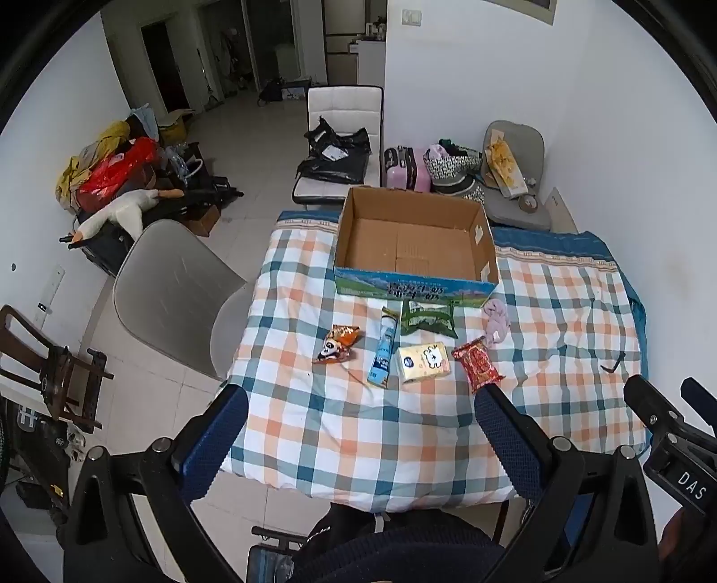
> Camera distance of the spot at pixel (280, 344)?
55.3 centimeters
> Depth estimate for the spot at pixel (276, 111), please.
272.8 centimeters
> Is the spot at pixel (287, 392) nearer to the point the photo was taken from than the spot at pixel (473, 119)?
Yes
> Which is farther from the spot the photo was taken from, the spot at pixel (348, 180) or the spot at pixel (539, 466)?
The spot at pixel (348, 180)
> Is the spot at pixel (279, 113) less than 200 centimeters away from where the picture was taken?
No
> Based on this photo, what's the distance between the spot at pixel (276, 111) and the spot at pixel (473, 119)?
270.4 centimeters
